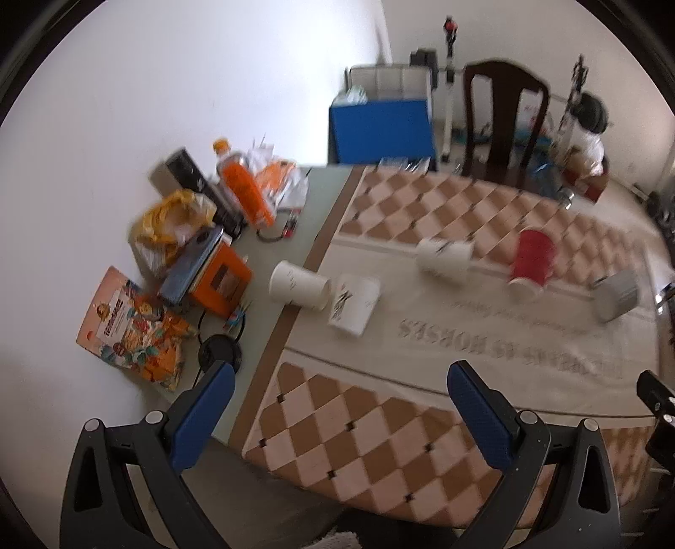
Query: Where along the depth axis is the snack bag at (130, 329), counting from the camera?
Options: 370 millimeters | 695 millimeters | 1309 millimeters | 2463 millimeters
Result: 370 millimeters
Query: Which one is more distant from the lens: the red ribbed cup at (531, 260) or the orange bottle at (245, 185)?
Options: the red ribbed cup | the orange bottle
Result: the orange bottle
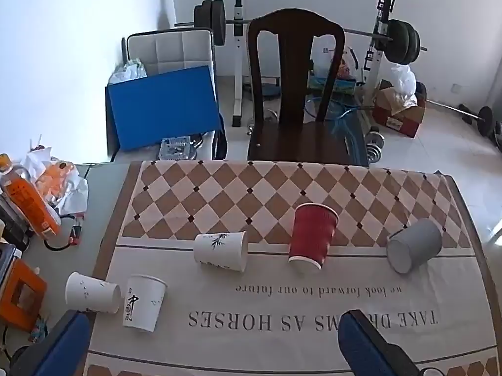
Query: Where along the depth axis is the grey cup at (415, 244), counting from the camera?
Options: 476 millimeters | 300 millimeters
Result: 476 millimeters
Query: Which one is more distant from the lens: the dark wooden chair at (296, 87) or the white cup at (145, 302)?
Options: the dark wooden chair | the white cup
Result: the dark wooden chair
